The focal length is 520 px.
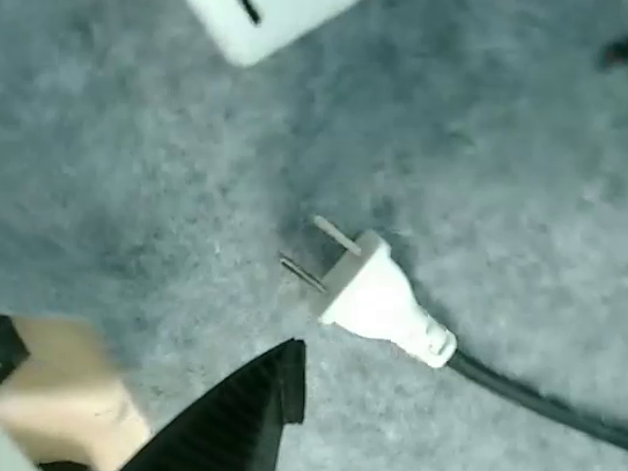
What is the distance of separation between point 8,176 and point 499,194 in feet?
0.372

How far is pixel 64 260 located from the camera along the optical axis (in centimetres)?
13.2

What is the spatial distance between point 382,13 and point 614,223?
75 millimetres

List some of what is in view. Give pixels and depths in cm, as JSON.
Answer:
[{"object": "loose white two-prong plug", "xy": [372, 297], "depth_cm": 12.4}, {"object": "white outlet socket", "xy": [268, 7], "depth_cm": 9.3}]

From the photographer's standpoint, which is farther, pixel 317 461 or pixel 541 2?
pixel 317 461

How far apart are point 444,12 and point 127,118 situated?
72 millimetres

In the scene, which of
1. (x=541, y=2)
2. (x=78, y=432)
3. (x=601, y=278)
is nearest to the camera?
(x=541, y=2)

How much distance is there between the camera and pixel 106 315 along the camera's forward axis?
13.7 cm

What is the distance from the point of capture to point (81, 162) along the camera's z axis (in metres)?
0.123

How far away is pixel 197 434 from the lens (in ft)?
0.295

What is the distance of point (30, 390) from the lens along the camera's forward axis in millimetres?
147

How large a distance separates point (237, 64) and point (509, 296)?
0.285 ft

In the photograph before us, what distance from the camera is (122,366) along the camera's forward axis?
14.3 centimetres

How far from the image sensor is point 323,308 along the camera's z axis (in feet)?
0.419

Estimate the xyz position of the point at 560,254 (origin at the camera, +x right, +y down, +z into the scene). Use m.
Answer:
(0.062, 0.005, 0.127)

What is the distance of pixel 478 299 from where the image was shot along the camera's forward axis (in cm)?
13.3

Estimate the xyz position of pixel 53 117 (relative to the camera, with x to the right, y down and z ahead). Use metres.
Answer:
(-0.057, -0.026, 0.119)

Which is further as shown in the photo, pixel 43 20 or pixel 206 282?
pixel 206 282
